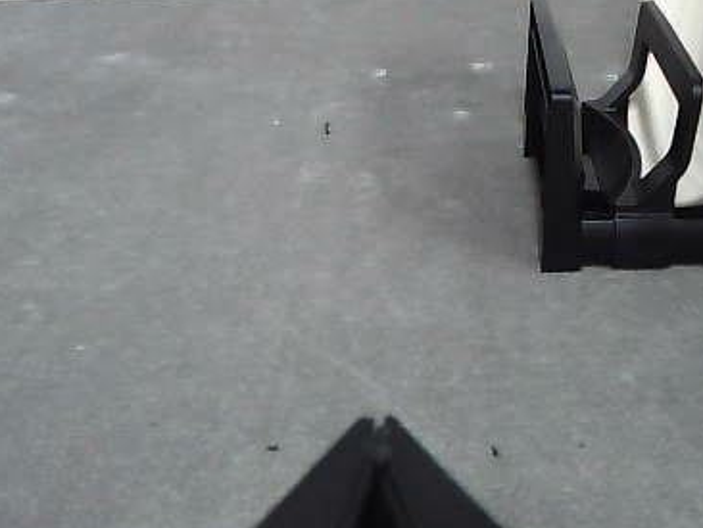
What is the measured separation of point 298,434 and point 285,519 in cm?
19.7

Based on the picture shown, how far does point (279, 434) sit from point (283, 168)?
0.620ft

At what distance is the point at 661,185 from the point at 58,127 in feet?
1.104

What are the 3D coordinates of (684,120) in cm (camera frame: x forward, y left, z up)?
(33.3, -12.8, 5.5)

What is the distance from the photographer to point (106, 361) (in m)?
0.329

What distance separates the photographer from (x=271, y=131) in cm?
48.6

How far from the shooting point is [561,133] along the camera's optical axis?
1.078 ft

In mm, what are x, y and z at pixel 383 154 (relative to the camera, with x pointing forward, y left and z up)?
(453, -17, 57)

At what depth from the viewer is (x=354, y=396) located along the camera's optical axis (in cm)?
30.5

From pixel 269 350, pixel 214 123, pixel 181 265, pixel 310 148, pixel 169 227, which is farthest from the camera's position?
pixel 214 123

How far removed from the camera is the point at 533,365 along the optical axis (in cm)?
31.1

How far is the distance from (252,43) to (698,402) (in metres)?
0.415

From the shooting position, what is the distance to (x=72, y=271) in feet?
1.254

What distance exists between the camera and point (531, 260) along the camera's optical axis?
365 millimetres

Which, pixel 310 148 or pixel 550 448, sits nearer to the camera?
pixel 550 448

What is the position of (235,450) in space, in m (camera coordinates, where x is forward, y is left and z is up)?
(0.288, 0.038, -0.061)

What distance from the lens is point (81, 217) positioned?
420mm

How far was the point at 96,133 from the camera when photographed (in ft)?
1.635

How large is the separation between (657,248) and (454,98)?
191mm

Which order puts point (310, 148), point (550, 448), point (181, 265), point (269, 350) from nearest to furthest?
point (550, 448)
point (269, 350)
point (181, 265)
point (310, 148)

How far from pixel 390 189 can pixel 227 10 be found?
31.4cm

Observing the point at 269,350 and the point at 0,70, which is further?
the point at 0,70

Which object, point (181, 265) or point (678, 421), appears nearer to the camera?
point (678, 421)
